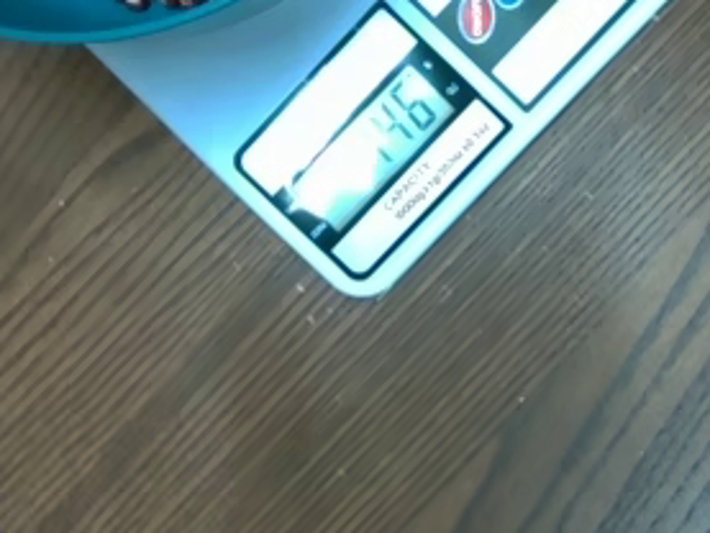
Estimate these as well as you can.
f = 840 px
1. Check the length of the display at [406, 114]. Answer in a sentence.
The maximum extent of the display at [406, 114] is roughly 5.4 cm.
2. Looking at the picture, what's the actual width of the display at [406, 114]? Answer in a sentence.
The display at [406, 114] has a width of 2.0 cm.
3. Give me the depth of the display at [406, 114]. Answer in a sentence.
The depth of the display at [406, 114] is 25.4 cm.
